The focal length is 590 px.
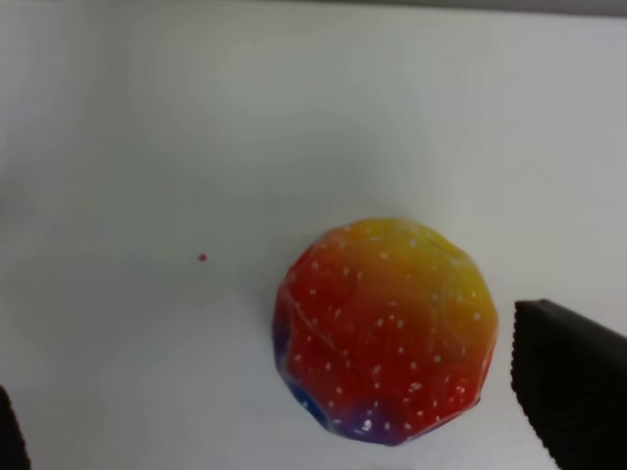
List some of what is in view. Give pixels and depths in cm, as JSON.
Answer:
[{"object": "ball", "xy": [384, 328], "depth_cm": 14.5}]

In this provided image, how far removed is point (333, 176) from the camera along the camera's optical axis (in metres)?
0.21

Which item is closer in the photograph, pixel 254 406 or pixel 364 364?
pixel 364 364

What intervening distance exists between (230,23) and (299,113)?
0.04 m

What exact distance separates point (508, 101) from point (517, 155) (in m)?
0.02

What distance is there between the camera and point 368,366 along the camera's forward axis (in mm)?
145

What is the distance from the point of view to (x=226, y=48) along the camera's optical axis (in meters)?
0.22

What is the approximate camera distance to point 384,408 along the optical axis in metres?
0.15

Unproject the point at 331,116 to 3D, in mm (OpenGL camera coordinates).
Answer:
(8, 44, -213)

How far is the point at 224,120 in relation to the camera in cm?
21.5

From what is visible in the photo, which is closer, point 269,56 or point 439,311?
point 439,311

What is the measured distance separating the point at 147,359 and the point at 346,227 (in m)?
0.09

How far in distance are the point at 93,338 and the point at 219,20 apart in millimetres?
123

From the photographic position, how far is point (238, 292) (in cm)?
20.7

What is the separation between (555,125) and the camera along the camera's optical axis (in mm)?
208

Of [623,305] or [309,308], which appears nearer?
[309,308]

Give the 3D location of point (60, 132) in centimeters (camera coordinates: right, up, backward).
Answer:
(-9.1, 3.9, -21.7)

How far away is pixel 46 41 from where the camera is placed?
0.728 feet
